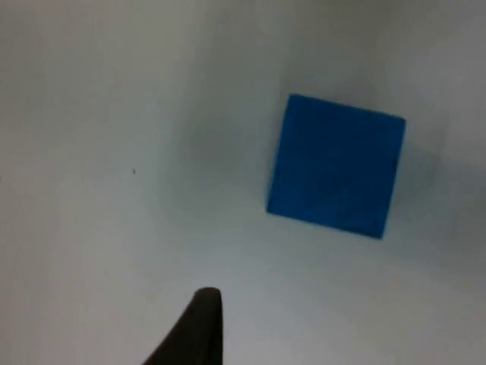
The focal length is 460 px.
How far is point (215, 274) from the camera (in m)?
0.242
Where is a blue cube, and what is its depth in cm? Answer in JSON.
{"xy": [336, 163], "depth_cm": 18.8}
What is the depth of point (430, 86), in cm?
23.6
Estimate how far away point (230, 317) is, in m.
0.242
